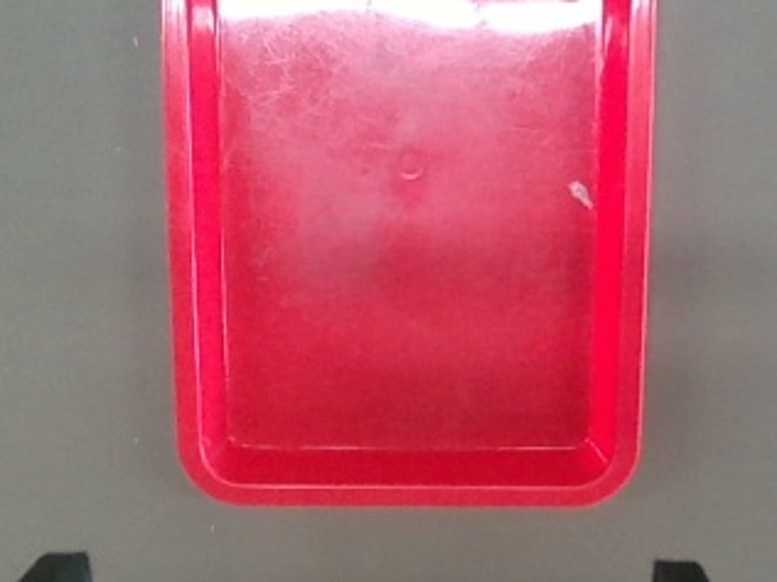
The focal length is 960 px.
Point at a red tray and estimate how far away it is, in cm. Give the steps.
Position in the image: (406, 94)
Edges: (170, 207), (647, 207)
Size in pixels = 647 - 170 = 477 px
Real size ≈ 26.4 cm
Distance from the camera = focal length × real size / size in pixels = 960 × 26.4 / 477 = 53.1 cm
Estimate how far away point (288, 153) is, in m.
0.547
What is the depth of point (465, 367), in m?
0.564
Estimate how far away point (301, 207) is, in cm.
55.1
